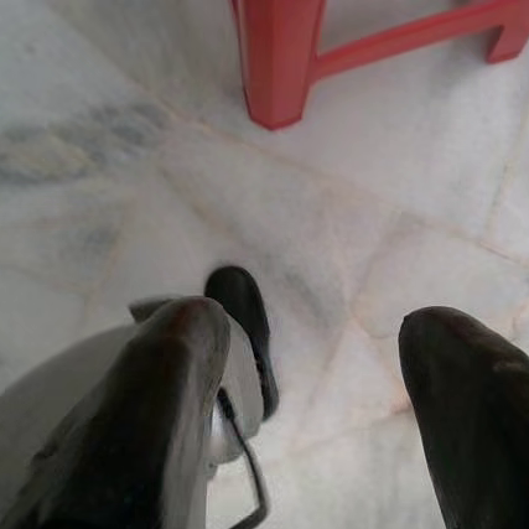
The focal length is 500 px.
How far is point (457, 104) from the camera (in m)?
0.608
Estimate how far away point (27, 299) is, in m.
0.639
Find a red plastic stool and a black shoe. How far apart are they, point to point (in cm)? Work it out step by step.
Red plastic stool: pixel (278, 30), depth ≈ 39.8 cm
Black shoe: pixel (231, 285), depth ≈ 61.4 cm
Offset across the image ≈ 20.9 cm
Depth offset = 61.4 - 39.8 = 21.6 cm
Total distance = √(offset across the image² + depth offset²) = √(20.9² + 21.6²) = 30.1 cm
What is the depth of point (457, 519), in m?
0.077
